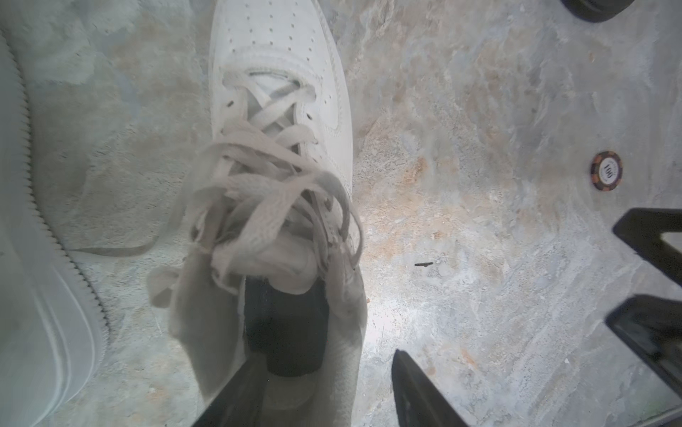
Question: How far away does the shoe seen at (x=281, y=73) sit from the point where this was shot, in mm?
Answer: Around 137 mm

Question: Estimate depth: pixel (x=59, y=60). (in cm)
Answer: Around 15.7 cm

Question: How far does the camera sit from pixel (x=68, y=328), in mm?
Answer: Around 146 mm

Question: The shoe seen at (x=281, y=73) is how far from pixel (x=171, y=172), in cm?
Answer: Around 10.6 cm

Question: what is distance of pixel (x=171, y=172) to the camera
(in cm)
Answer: Around 17.4 cm

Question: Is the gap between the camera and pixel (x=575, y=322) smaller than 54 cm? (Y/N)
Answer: Y

